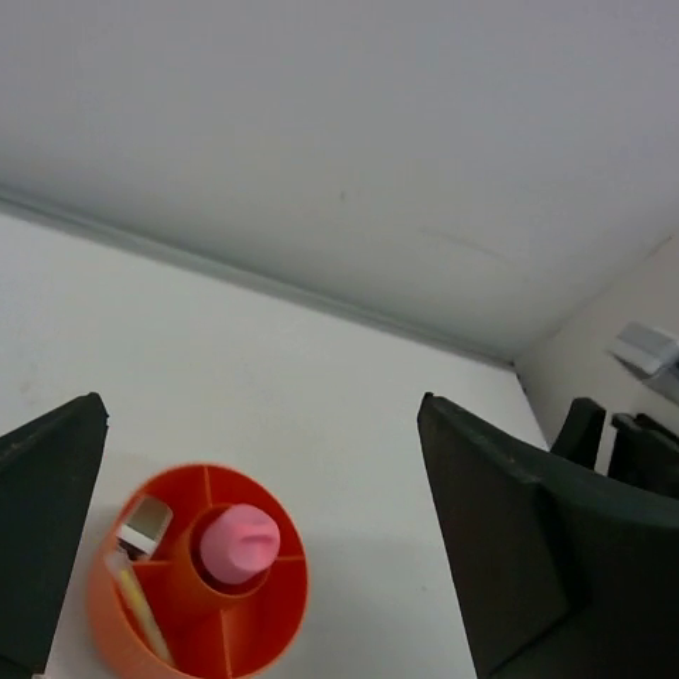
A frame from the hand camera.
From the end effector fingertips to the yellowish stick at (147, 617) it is 0.278 m.
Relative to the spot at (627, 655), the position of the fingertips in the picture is higher.
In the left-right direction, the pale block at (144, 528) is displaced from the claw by 0.090 m left.
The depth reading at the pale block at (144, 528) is 0.381 m.
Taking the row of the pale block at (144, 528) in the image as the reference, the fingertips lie above it.
